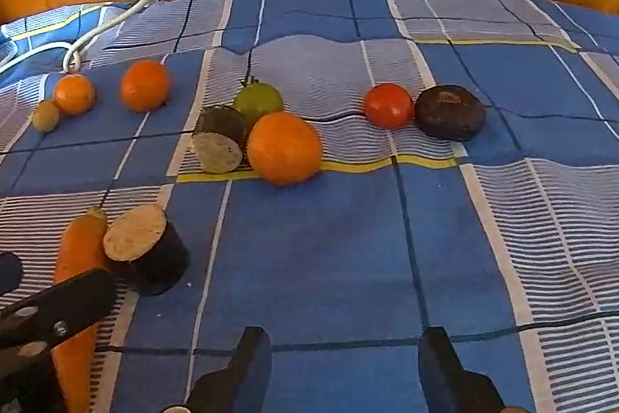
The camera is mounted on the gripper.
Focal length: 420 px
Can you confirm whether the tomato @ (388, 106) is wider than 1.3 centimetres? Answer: yes
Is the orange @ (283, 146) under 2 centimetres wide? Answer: no
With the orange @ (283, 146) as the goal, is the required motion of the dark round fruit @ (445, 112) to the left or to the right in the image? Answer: left
